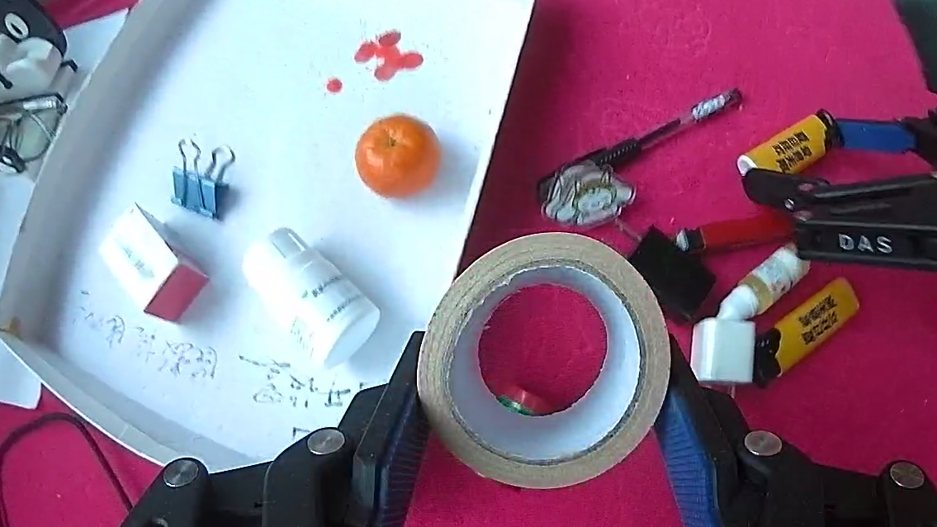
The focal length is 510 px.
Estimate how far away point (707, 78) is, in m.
0.299
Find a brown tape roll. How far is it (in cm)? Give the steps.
Location: (568, 448)
Edge pixels: (454, 454), (637, 271)
Apparent size = √((637 − 454)² + (454 − 271)²) = 259 px
Physical size ≈ 5.1 cm
Distance from the camera = focal length × physical size ÷ apparent size = 510 × 5.1 ÷ 259 = 10.0 cm
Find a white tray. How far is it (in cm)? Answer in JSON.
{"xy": [228, 52], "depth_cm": 26.5}
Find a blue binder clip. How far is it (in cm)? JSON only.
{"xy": [196, 190], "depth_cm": 22.1}
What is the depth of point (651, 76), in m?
0.294
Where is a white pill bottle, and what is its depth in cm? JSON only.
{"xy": [324, 313], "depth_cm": 18.7}
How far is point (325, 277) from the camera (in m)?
0.197
